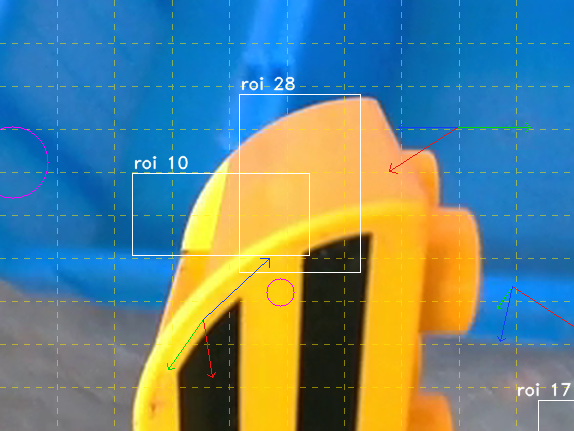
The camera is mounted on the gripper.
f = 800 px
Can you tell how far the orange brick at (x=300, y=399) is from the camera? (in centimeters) 6.3 cm
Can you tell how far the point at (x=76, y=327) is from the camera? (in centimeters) 42.1 cm
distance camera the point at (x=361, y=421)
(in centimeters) 6.3 cm
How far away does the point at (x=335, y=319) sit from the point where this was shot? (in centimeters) 6.1 cm
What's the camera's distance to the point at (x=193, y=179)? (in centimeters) 43.7 cm
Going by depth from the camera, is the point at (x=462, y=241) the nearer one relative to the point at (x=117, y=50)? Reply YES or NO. YES
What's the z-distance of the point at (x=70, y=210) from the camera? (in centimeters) 41.5 cm
